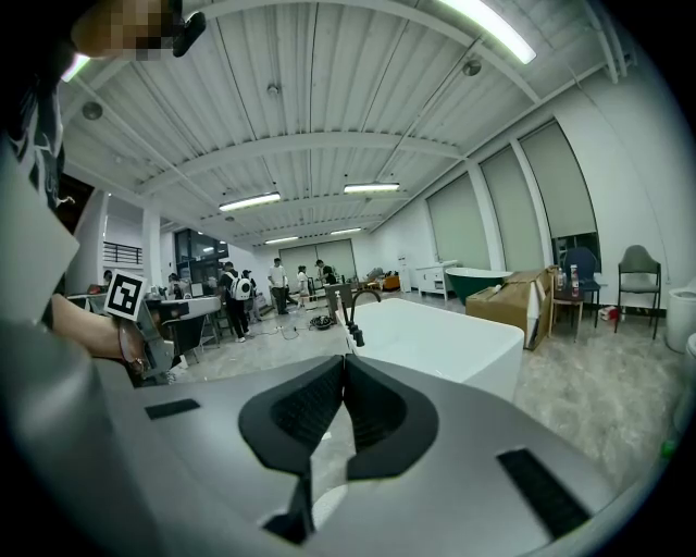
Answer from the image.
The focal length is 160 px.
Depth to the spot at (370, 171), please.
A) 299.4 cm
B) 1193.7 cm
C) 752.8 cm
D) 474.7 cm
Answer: A)
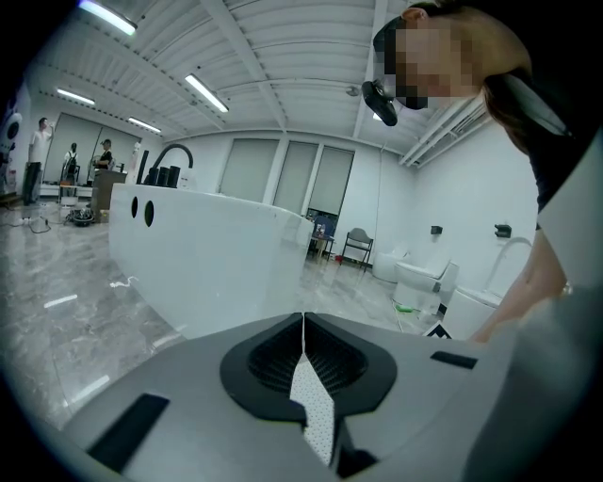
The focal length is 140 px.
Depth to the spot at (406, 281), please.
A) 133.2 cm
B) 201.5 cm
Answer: A)
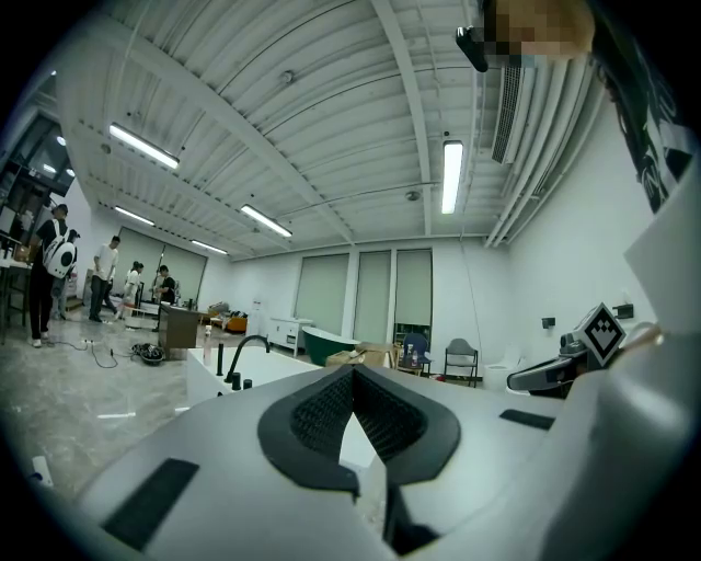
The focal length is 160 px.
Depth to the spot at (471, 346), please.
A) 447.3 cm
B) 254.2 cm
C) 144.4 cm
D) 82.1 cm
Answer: B)
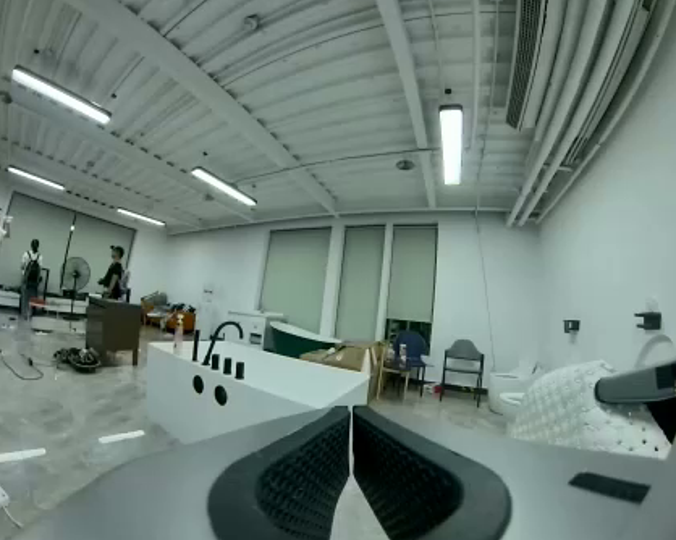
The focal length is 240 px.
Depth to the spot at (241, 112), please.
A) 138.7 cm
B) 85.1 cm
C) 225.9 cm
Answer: C)
